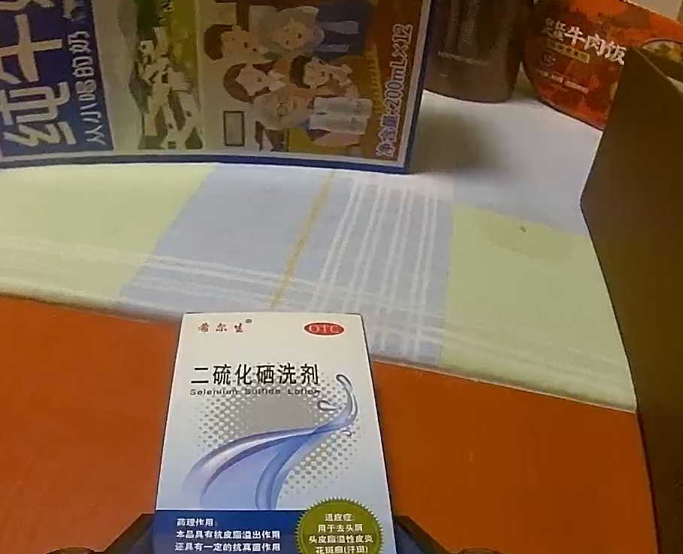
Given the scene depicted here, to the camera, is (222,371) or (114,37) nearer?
(222,371)

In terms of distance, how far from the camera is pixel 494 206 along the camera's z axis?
337 millimetres

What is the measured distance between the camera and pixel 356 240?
0.29 m

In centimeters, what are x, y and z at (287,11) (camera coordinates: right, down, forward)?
(-2.5, -14.5, 28.1)

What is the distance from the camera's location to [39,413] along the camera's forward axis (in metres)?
0.19

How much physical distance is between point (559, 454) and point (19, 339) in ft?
0.78

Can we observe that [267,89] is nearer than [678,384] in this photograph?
No

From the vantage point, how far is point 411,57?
0.986 feet

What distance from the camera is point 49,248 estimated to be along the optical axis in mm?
270

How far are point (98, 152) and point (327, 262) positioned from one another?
17.3 cm

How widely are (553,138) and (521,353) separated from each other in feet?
0.86

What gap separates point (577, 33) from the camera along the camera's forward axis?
1.482 feet

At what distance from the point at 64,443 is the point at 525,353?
0.650 feet

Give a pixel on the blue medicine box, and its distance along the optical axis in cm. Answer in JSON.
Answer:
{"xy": [277, 474], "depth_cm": 12.9}

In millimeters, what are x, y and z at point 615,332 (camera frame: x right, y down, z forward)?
(142, 22, 266)

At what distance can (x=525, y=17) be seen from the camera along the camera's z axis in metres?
0.45

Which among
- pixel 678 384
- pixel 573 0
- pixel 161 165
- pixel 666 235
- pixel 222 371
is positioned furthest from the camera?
pixel 573 0

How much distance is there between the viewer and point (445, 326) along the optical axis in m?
0.25
